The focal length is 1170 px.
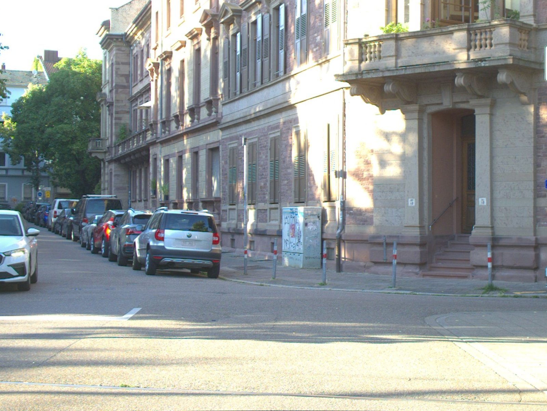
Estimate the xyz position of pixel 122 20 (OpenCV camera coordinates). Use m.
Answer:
(-10.22, -12.48, 79.40)

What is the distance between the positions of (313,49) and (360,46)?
557 centimetres

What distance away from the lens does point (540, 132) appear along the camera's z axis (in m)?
25.4

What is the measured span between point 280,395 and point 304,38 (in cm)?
2502

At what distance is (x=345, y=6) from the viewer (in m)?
30.2

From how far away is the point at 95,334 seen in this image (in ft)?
45.8

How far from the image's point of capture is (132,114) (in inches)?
2996

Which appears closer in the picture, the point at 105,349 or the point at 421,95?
the point at 105,349

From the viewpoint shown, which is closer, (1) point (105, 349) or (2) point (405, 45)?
(1) point (105, 349)

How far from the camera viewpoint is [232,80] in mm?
43010

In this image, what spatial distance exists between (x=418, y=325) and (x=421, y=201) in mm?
11814

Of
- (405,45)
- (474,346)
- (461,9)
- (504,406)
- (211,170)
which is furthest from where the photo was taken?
(211,170)

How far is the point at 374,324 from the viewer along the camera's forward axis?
1591 cm

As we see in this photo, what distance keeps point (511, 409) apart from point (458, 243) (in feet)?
62.5

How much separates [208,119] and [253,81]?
732 centimetres

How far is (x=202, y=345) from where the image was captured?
512 inches

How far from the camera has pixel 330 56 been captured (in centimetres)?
3138

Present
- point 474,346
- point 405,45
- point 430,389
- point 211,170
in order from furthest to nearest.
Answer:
point 211,170 > point 405,45 > point 474,346 > point 430,389

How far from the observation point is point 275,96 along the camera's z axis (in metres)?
37.0

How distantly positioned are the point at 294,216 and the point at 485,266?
7389mm

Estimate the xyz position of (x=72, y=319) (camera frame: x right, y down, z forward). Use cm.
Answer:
(-278, 155, 1618)

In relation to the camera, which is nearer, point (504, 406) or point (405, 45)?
point (504, 406)

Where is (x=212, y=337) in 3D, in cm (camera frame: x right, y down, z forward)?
(-72, 155, 1389)
